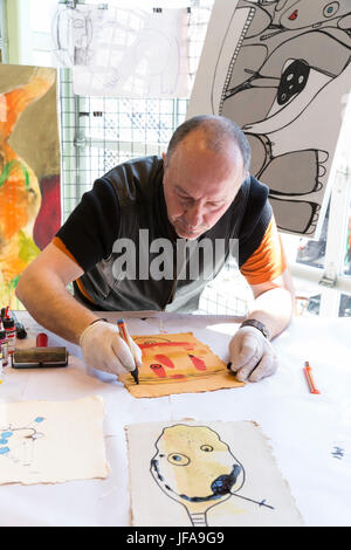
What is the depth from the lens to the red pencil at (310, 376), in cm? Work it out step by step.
Edge pixels: (305, 361), (316, 394)
Actual span across the view ≈ 7.3 cm
Apparent span = √((316 − 305)² + (394 − 361)²) = 35 px
Focal length ≈ 500 px
Depth = focal length × actual span / apparent span = 500 × 7.3 / 35 = 104.3 cm
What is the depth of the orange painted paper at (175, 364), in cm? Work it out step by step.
Edge pixels: (120, 378), (229, 370)
Actual span across the view ≈ 23.4 cm
Apparent span = √((229 − 120)² + (378 − 370)²) = 109 px
Depth = focal length × actual span / apparent span = 500 × 23.4 / 109 = 107.3 cm
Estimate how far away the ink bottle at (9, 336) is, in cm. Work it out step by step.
Edge pixels: (7, 315), (12, 352)
Actual span across the view ≈ 8.3 cm
Apparent span = √((12 − 7)² + (352 − 315)²) = 37 px
Depth = focal length × actual span / apparent span = 500 × 8.3 / 37 = 112.2 cm
